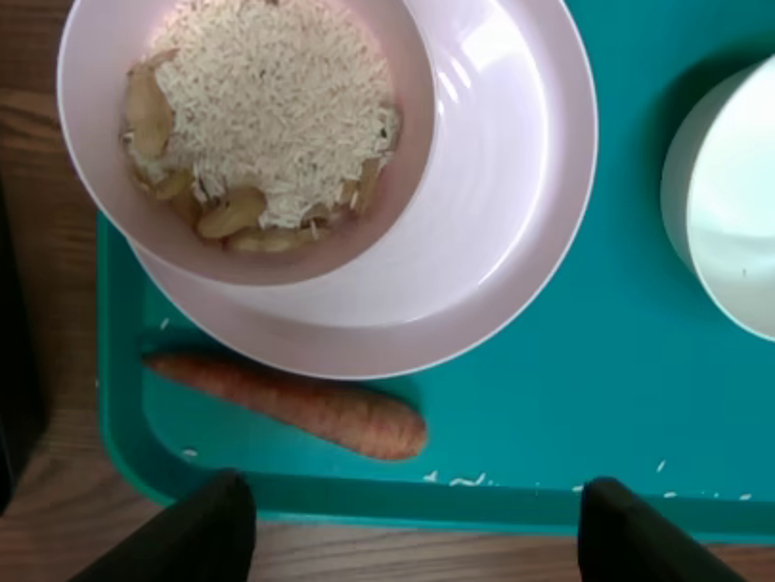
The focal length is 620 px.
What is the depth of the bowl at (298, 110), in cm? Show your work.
Real span ≈ 12.1 cm
Endpoints: (60, 110), (433, 110)
Span in the image = 433 - 60 = 373 px
Distance from the camera = focal length × real span / span in the image = 620 × 12.1 / 373 = 20.1 cm
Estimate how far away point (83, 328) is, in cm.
26.8
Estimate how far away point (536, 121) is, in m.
0.252
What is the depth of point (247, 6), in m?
0.224
